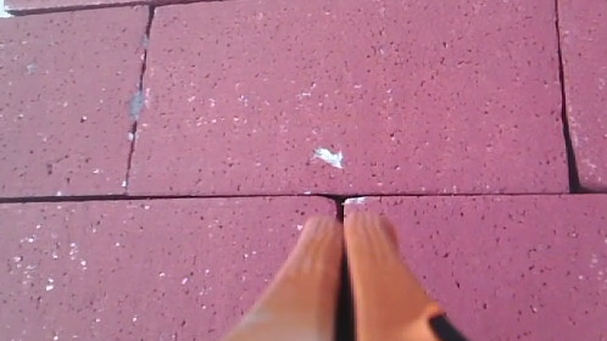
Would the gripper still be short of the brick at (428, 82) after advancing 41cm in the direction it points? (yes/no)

no

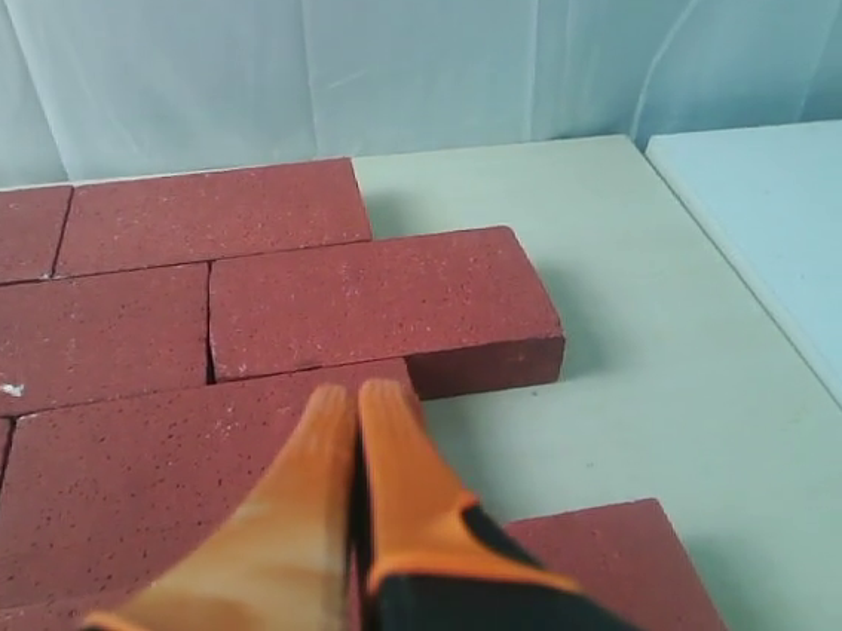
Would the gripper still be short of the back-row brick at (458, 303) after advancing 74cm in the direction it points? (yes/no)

no

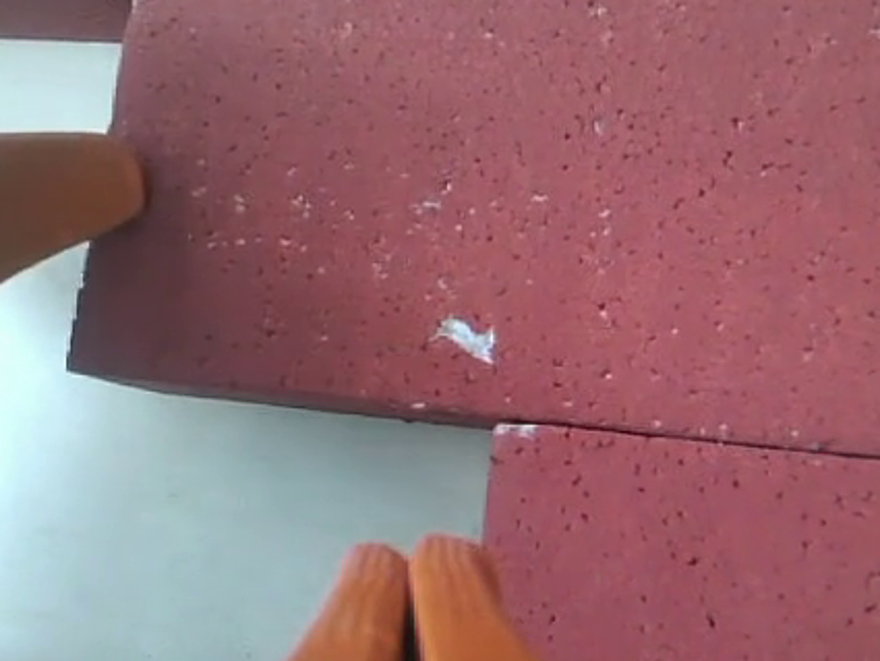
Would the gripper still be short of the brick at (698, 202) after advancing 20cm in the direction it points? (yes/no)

no

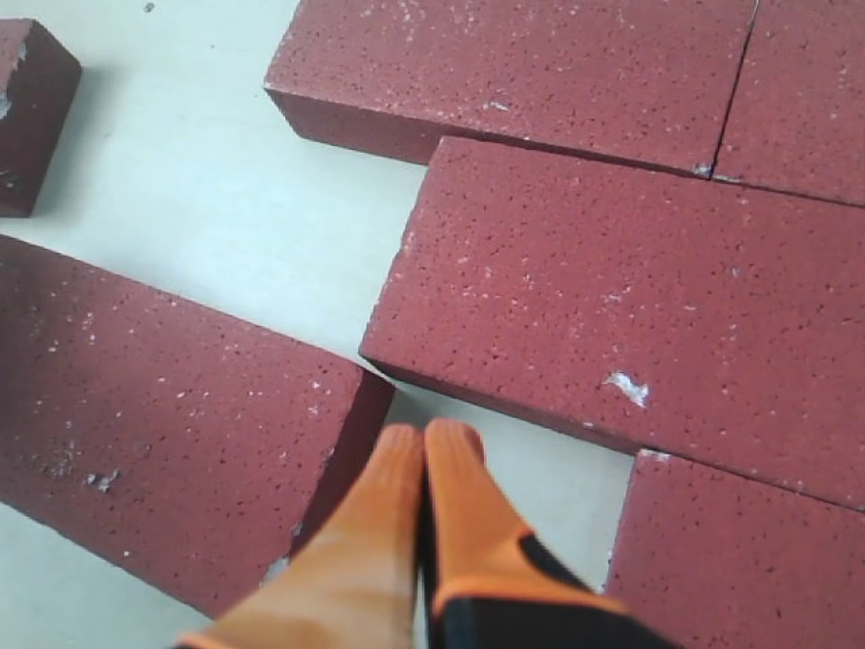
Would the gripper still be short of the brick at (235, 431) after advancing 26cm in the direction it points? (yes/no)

no

